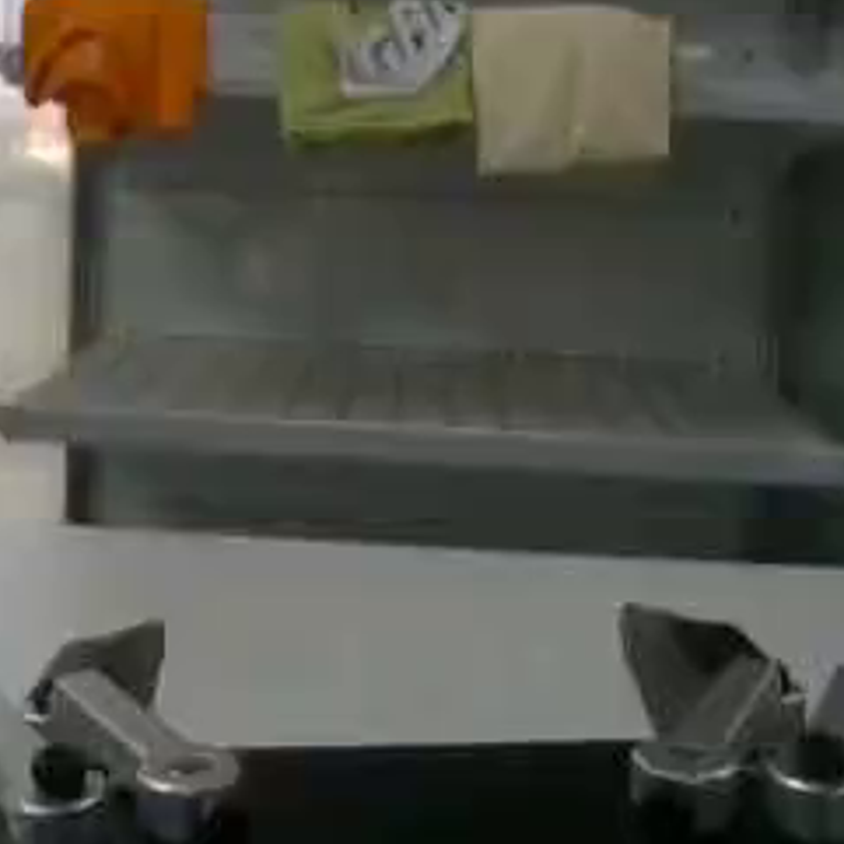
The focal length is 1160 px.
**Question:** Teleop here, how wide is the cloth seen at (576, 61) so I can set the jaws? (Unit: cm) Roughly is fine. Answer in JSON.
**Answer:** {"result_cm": 19}

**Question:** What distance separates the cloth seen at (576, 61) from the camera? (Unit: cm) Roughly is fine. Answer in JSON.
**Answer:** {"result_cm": 112}

